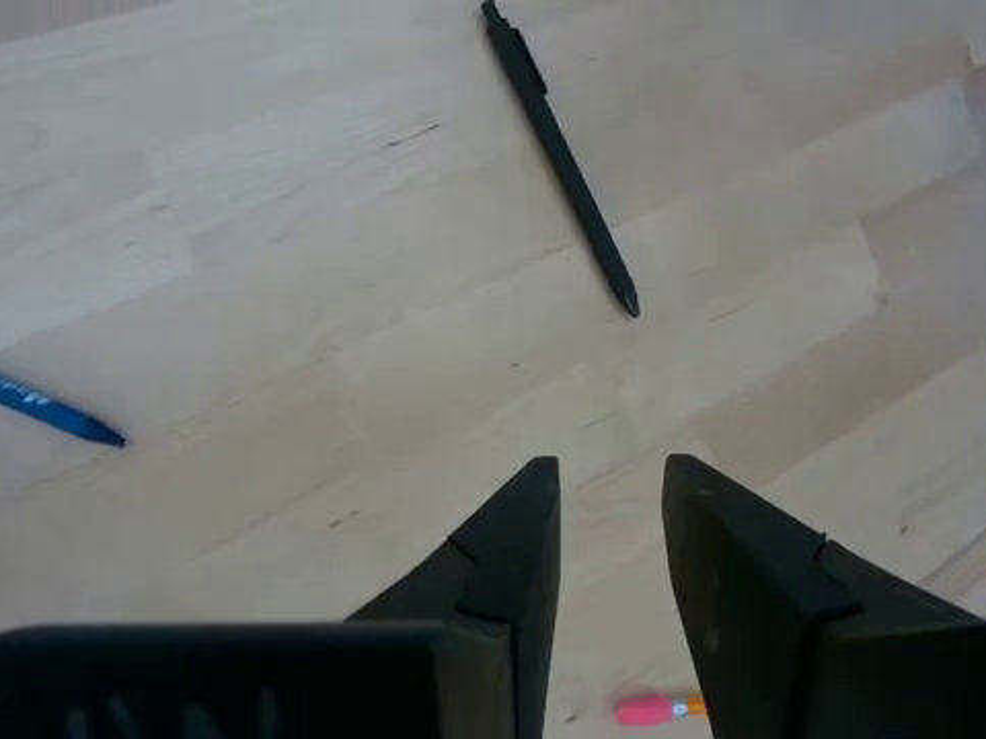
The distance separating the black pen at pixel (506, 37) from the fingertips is 234 mm.
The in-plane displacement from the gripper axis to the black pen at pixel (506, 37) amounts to 28 mm left and 94 mm up.
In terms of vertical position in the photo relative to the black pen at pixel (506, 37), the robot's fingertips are further down.
